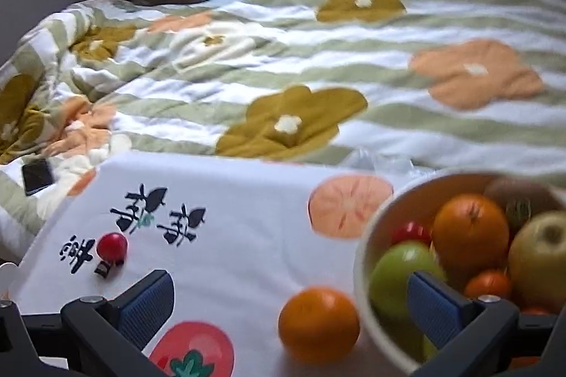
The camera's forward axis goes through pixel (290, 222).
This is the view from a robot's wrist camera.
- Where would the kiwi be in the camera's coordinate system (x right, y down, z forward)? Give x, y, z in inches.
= (7.3, 0.7, 11.4)
